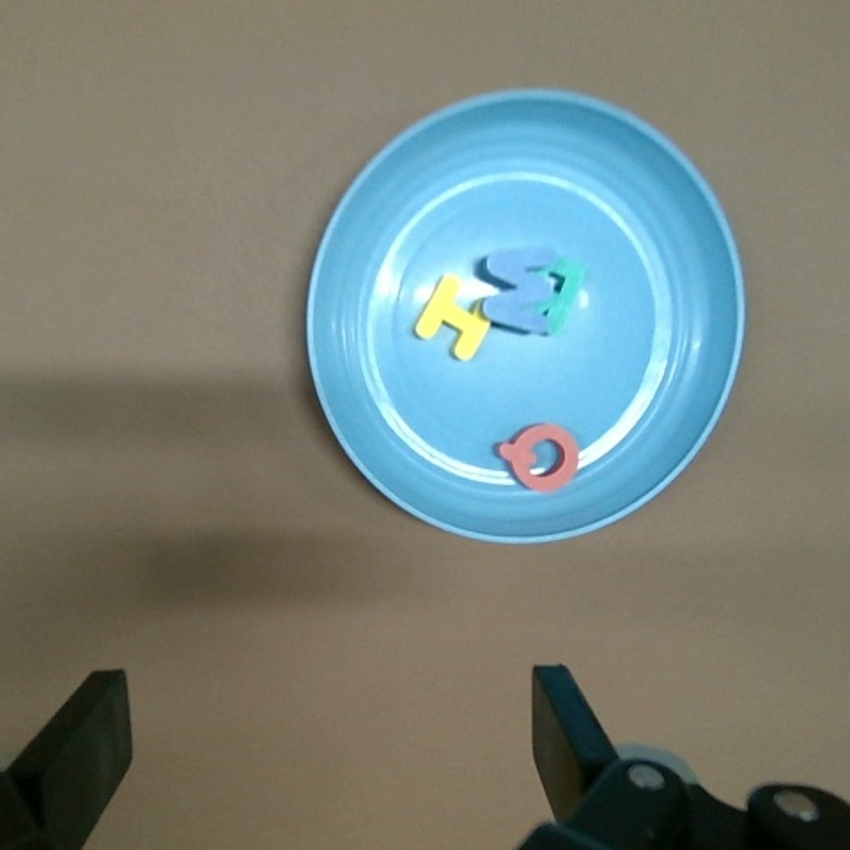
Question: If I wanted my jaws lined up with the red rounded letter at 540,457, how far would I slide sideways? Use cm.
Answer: right by 9.0 centimeters

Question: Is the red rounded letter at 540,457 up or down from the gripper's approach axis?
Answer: up

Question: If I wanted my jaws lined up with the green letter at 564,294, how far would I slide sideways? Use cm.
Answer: right by 9.8 centimeters

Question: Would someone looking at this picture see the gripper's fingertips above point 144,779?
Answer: yep

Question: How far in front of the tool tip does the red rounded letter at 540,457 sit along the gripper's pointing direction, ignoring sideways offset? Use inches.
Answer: 6.5 inches

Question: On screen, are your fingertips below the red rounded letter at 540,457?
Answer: yep

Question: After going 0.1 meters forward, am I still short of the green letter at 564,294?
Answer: yep

